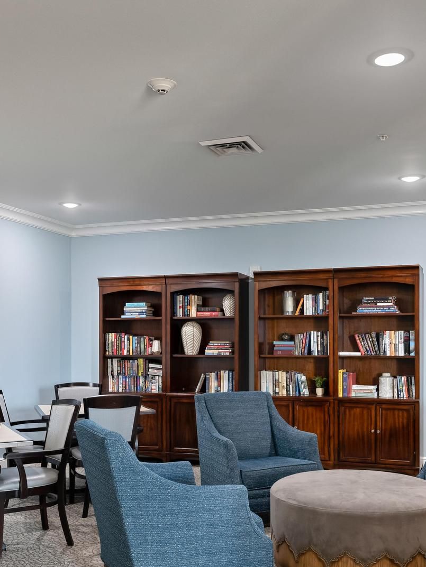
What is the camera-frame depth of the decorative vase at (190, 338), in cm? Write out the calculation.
Edge pixels: (191, 321), (191, 355)
Real size across the view ≈ 36.8 cm
Size in pixels = 355 − 321 = 34 px
Focal length ≈ 650 px
Depth = focal length × real size ÷ size in pixels = 650 × 36.8 ÷ 34 = 703.5 cm
